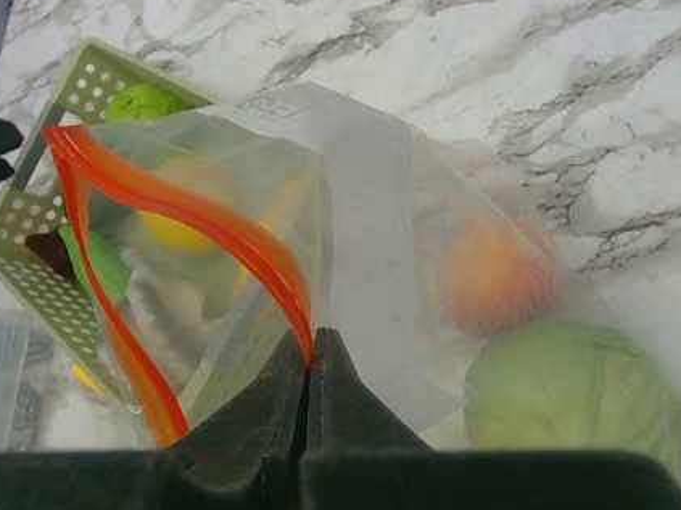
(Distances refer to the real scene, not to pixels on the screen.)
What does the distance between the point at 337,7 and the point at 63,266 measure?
1.034 feet

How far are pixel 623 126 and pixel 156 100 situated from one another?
0.342 m

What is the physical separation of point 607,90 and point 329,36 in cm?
22.3

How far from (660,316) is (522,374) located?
103 mm

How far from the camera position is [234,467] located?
0.072 meters

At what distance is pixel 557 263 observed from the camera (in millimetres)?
368

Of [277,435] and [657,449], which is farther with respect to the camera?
[657,449]

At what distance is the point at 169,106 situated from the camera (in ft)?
1.657

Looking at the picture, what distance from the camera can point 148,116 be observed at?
49.3cm

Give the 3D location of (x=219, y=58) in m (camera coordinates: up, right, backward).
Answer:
(0.174, -0.107, -0.562)

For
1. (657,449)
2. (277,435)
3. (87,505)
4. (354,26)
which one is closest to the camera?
(87,505)

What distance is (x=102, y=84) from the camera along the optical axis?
0.548 meters

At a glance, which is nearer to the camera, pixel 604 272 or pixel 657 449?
pixel 657 449

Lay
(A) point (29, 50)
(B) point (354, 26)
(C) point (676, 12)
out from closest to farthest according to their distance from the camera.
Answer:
(C) point (676, 12) → (B) point (354, 26) → (A) point (29, 50)

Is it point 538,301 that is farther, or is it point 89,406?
point 89,406

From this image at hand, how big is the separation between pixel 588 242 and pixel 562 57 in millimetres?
123

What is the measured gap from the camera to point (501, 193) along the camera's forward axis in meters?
0.397

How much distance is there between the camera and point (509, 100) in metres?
0.410

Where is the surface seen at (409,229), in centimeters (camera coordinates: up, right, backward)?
(1.7, 4.5, -41.1)

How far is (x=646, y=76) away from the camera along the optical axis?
0.369 meters

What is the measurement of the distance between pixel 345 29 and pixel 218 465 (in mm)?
468

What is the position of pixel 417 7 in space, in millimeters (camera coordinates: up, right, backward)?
(182, 57, -465)

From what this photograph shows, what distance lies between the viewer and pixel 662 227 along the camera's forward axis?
345 mm
